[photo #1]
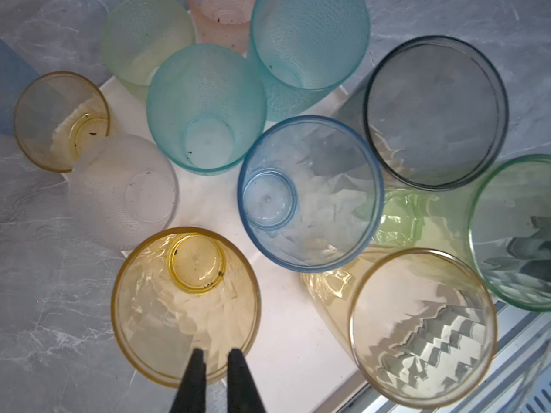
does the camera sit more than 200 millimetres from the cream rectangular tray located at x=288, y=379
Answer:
Yep
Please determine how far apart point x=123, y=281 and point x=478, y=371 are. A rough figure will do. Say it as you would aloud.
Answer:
Two hundred four millimetres
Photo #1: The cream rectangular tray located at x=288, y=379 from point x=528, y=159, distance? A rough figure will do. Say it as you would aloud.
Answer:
Two hundred fifty-six millimetres
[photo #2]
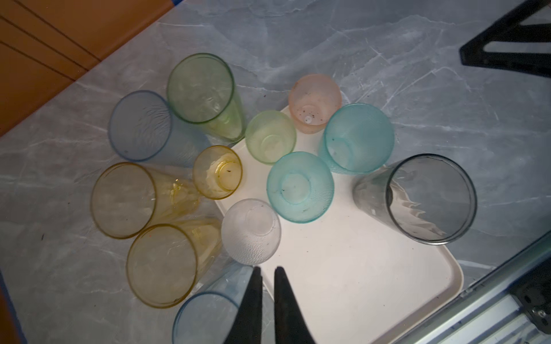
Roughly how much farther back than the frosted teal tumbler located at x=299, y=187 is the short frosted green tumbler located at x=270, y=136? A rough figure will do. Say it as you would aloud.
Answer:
Forty-six millimetres
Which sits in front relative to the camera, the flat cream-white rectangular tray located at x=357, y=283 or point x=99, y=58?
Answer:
The flat cream-white rectangular tray located at x=357, y=283
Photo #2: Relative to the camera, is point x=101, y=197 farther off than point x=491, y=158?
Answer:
Nope
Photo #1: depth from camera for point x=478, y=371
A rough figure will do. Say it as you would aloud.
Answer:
One hundred ninety-two millimetres
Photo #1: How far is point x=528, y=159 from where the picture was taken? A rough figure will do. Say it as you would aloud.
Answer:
One hundred ninety-nine millimetres
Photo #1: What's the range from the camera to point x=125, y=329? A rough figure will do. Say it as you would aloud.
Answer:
One hundred fifty-two millimetres
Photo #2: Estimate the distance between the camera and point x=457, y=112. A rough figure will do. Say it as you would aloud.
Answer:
Three hundred thirty-one millimetres
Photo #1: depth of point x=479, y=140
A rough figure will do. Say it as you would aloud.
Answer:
Two hundred six millimetres
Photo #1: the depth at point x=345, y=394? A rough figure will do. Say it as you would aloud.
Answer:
Three hundred twenty-four millimetres
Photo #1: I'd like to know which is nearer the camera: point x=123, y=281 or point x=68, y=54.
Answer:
Point x=123, y=281
